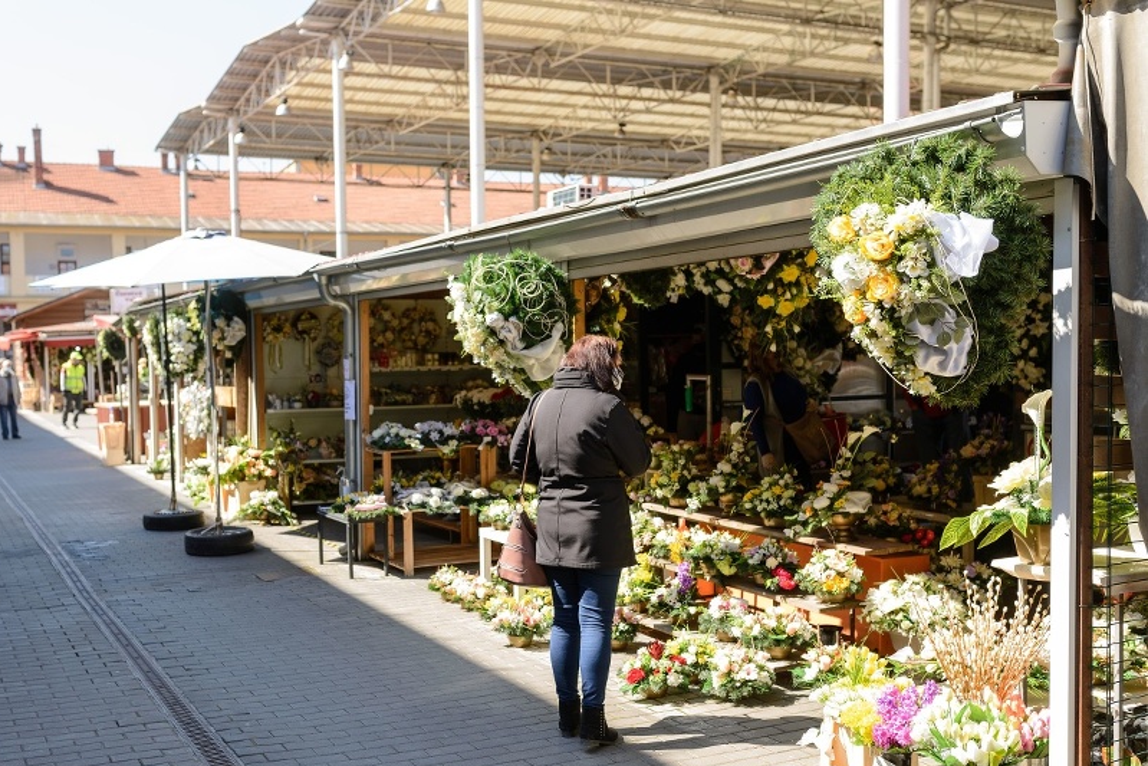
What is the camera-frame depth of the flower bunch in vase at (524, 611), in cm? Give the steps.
Opposite edges: (488, 609), (552, 609)
Actual size parallel to the image plane ≈ 38.9 cm
Size in pixels = 552 − 488 = 64 px
Focal length ≈ 1250 px
Distance = focal length × actual size ÷ size in pixels = 1250 × 38.9 ÷ 64 = 759.8 cm
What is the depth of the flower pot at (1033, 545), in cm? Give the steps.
Opposite edges: (1031, 524), (1031, 564)
Actual size parallel to the image plane ≈ 15.5 cm
Size in pixels = 564 − 524 = 40 px
Distance = focal length × actual size ÷ size in pixels = 1250 × 15.5 ÷ 40 = 484.4 cm
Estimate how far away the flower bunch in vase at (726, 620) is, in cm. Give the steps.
Opposite edges: (735, 597), (718, 639)
Actual size parallel to the image plane ≈ 25.3 cm
Size in pixels = √((735 − 718)² + (639 − 597)²) = 45 px
Distance = focal length × actual size ÷ size in pixels = 1250 × 25.3 ÷ 45 = 702.8 cm
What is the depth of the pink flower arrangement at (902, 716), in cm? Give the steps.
Opposite edges: (928, 680), (891, 751)
Actual size parallel to the image plane ≈ 30.8 cm
Size in pixels = √((928 − 891)² + (751 − 680)²) = 80 px
Distance = focal length × actual size ÷ size in pixels = 1250 × 30.8 ÷ 80 = 481.2 cm
